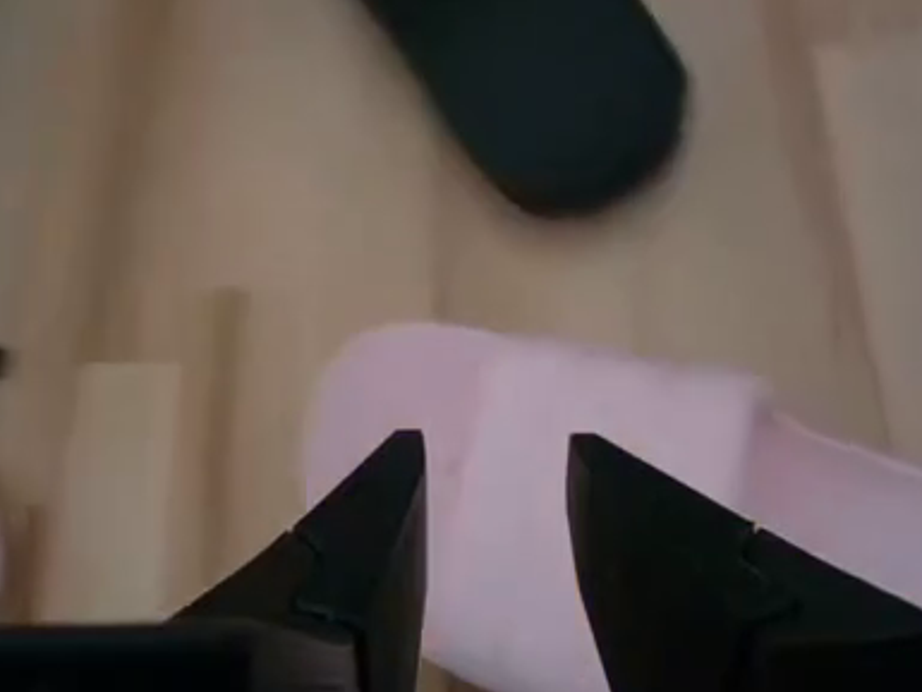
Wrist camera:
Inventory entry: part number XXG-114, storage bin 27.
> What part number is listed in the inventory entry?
The part number listed is XXG-114.
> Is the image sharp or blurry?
It is blurry, with soft edges on the items lying on the surface.
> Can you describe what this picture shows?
Two dark gripper fingers reach over a pale pink item with a wide band across it, lying on a light wooden surface with a dark, round-ended object nearby.
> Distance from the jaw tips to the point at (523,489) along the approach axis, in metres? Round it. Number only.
0.08
